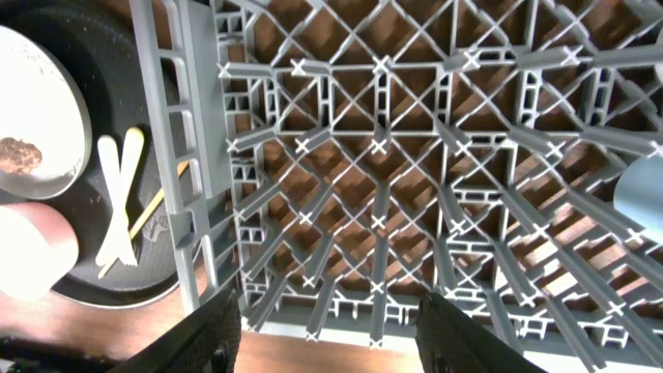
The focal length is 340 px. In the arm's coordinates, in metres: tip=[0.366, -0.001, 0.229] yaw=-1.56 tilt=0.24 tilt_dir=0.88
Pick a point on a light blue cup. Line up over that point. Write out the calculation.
Light blue cup: pixel (642, 197)
Where the gripper would land: (376, 157)
Gap right in the image: about 0.195 m
Gap up in the image: about -0.012 m
Image right, in the arm's axes = (cos(yaw), sin(yaw)) = (cos(-1.56), sin(-1.56)) = (0.011, -1.000)
Image up, in the arm's axes = (-sin(yaw), cos(yaw)) = (1.000, 0.011)
Move = gap right * image right + gap up * image up = 0.195 * (0.011, -1.000) + (-0.012) * (1.000, 0.011) = (-0.010, -0.195) m
Target = tip + move = (0.366, -0.001) + (-0.010, -0.195) = (0.356, -0.196) m
Length of the move = sqrt((-0.010)^2 + (-0.195)^2) = 0.195 m
Lined up to begin with (within 0.02 m)? 0.195 >= 0.02, so no
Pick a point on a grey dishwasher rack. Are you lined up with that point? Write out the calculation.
Grey dishwasher rack: pixel (378, 145)
Where the gripper would land: (376, 157)
Gap right in the image: about 0.005 m
Gap up in the image: about 0.023 m
Image right, in the arm's axes = (cos(yaw), sin(yaw)) = (cos(-1.56), sin(-1.56)) = (0.011, -1.000)
Image up, in the arm's axes = (-sin(yaw), cos(yaw)) = (1.000, 0.011)
Move = gap right * image right + gap up * image up = 0.005 * (0.011, -1.000) + 0.023 * (1.000, 0.011) = (0.023, -0.005) m
Target = tip + move = (0.366, -0.001) + (0.023, -0.005) = (0.389, -0.006) m
Length of the move = sqrt(0.023^2 + (-0.005)^2) = 0.024 m
Lined up (within 0.02 m)? 0.024 >= 0.02, so no
